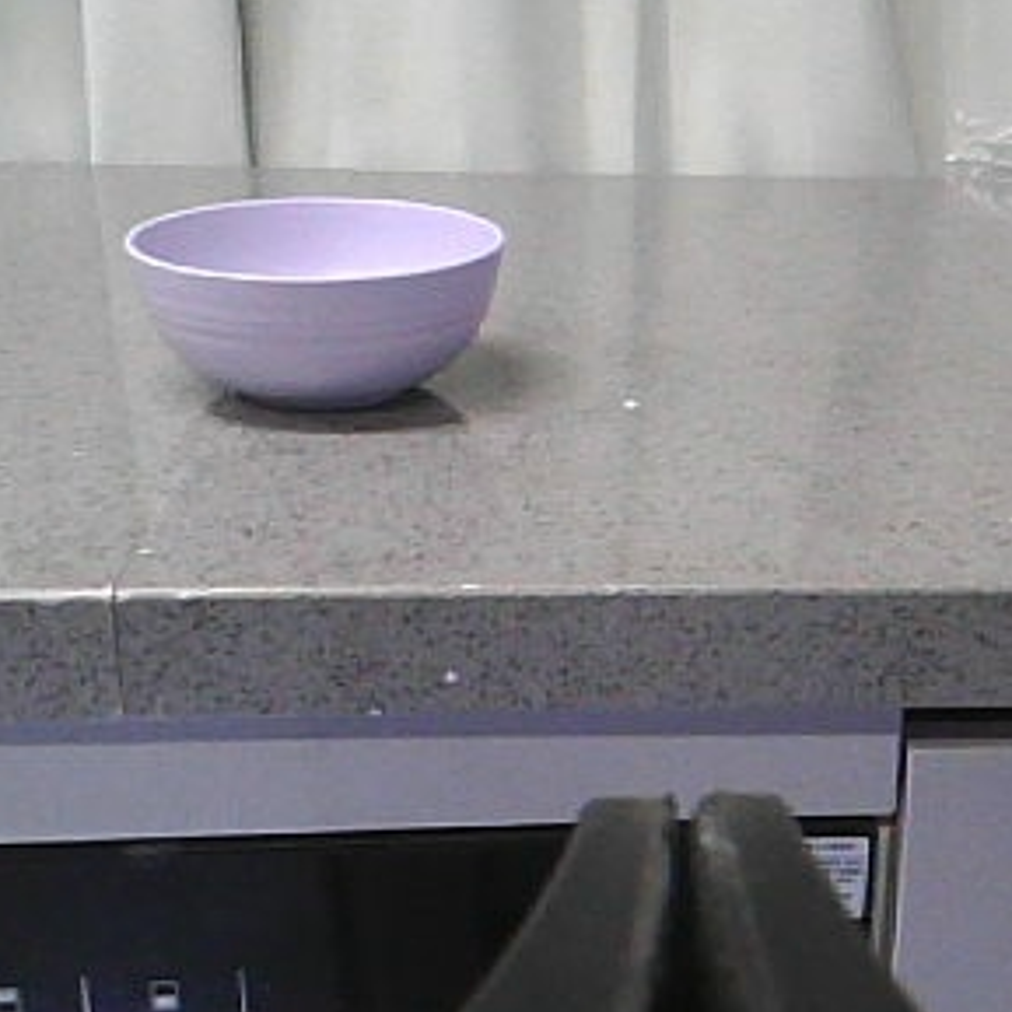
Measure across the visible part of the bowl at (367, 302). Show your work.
Actual size ≈ 11.4 cm
Edges: (148, 302), (488, 302)
Size in the image = 488 - 148 = 340 px
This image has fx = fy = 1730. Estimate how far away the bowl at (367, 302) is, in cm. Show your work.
Depth = focal length · actual size / size in the image = 1730 · 11.4 / 340 = 58.0 cm
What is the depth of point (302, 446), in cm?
58.4
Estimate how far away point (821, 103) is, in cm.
108.3
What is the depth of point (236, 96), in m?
1.05
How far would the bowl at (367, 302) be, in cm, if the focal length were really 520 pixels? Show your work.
Depth = focal length · actual size / size in the image = 520 · 11.4 / 340 = 17.4 cm
